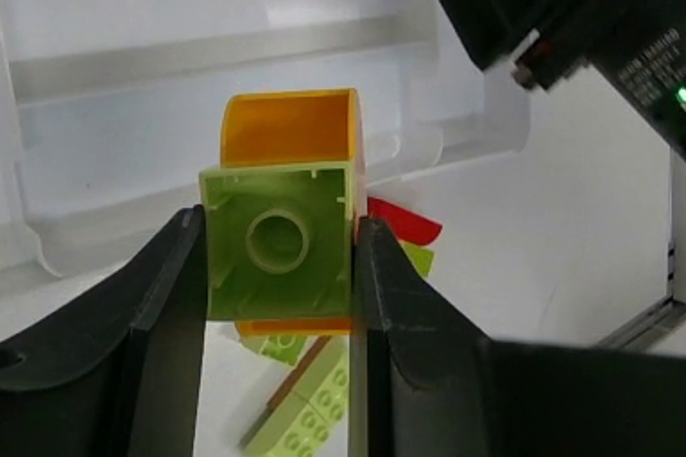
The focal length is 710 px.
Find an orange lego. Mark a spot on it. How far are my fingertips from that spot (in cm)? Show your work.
Where the fingertips would meet: at (268, 232), depth ~ 14.9 cm
Orange lego: at (289, 126), depth ~ 16.8 cm
Forward = object depth - fingertip depth = 16.8 - 14.9 = 1.9 cm
Right of the fingertips ~ 0.4 cm
Down from the fingertips ~ -2.3 cm
Total distance = sqrt(forward**2 + right**2 + down**2) = sqrt(1.9**2 + 0.4**2 + (-2.3)**2) = 3.0 cm
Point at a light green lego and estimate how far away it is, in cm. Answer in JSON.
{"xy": [276, 241], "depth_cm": 14.9}
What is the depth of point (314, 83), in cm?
43.3
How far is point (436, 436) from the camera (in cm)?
5.9
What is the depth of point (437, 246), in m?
0.53
